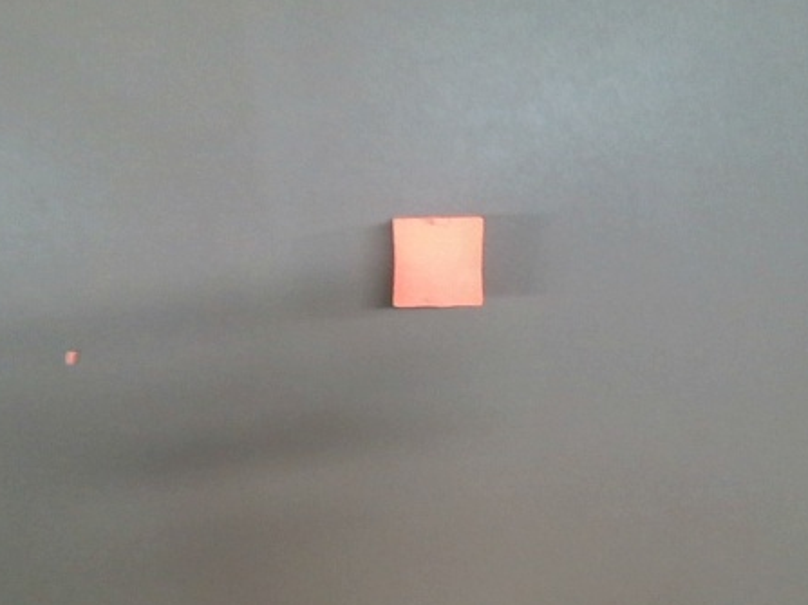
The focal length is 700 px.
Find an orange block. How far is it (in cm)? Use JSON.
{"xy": [438, 246], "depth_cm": 48.6}
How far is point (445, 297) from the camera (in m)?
0.49
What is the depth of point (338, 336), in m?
0.56
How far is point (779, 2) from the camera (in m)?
0.47
